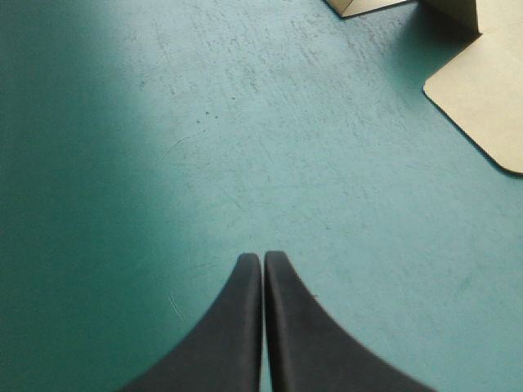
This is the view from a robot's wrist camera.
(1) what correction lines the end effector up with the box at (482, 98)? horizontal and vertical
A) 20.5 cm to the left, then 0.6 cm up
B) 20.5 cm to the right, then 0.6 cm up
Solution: B)
